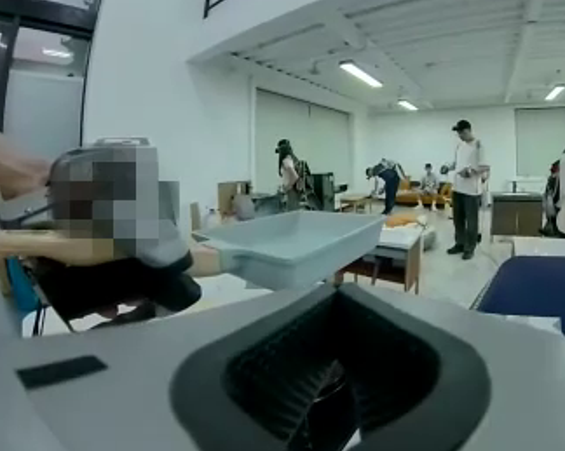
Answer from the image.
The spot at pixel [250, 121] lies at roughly 3.82 meters from the camera.
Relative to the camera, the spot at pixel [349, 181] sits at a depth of 6.11 meters.
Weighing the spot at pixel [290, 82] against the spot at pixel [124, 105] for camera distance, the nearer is the spot at pixel [124, 105].
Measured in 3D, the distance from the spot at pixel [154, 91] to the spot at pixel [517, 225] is 5.14 meters.
